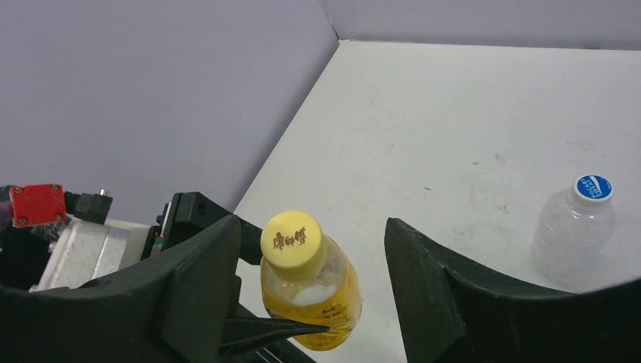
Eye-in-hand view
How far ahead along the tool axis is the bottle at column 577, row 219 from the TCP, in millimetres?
91mm

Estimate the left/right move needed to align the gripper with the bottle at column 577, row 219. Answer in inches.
right 10.0in

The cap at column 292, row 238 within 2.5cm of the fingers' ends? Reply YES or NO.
YES

